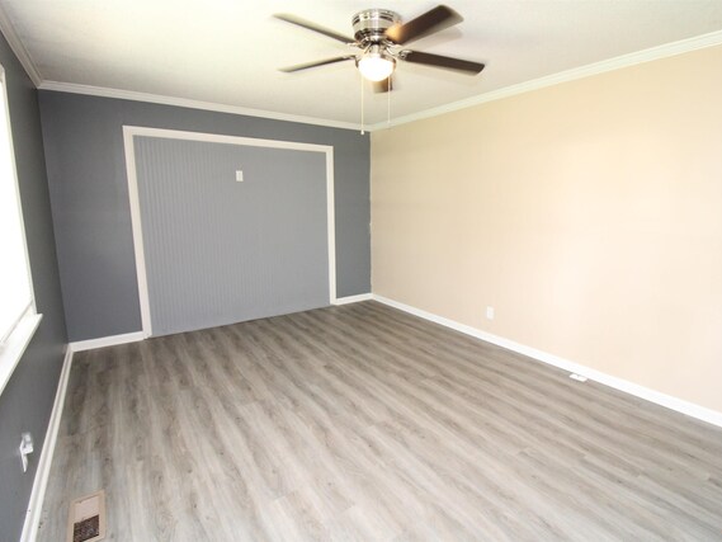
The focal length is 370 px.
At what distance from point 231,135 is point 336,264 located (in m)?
2.06

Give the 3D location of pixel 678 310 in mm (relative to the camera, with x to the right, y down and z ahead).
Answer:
(2180, 270, 2472)

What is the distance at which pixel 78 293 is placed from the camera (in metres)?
3.65

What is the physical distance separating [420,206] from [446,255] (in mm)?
717

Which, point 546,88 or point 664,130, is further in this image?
point 546,88

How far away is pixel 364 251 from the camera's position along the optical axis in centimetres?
546

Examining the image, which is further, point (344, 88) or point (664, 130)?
point (344, 88)

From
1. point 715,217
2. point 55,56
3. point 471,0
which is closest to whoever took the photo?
point 471,0

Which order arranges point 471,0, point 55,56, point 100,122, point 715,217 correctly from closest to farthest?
1. point 471,0
2. point 715,217
3. point 55,56
4. point 100,122

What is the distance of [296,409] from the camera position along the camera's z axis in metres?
2.66

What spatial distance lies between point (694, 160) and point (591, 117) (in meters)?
0.77

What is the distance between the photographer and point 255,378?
3122 millimetres

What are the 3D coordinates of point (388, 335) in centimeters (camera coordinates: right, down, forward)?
(32, 71, 409)

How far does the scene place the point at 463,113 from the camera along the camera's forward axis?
3837mm

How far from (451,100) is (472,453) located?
3.25 m

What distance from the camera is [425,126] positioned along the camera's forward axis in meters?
4.33

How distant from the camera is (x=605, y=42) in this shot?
2.33 m

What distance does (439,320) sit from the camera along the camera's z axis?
14.6 ft

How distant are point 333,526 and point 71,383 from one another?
2558 millimetres

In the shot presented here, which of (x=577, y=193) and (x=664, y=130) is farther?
(x=577, y=193)

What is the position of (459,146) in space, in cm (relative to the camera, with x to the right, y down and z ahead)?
(106, -132, 392)

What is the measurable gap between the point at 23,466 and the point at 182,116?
3.34 m

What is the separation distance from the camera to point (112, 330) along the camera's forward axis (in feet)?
12.7
